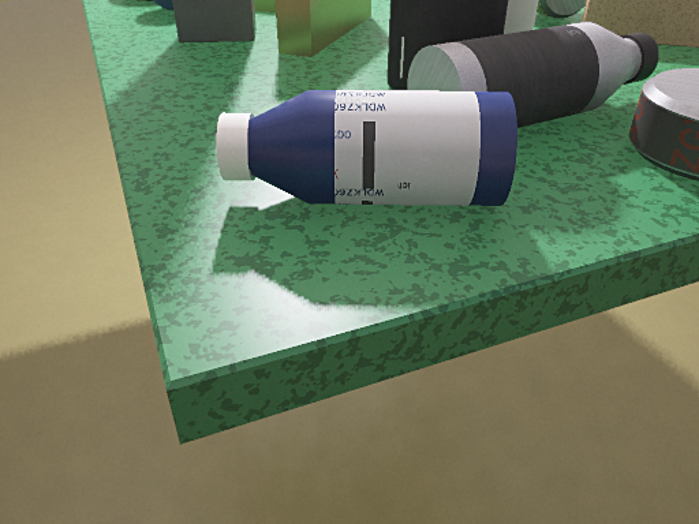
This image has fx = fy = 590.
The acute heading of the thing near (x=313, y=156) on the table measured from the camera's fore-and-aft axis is 89°.
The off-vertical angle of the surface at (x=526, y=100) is 1°.
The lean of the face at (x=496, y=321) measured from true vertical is 0°.
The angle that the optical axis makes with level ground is 35°.
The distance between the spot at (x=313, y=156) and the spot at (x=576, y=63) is 0.174 metres.
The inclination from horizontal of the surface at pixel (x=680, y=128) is 90°.
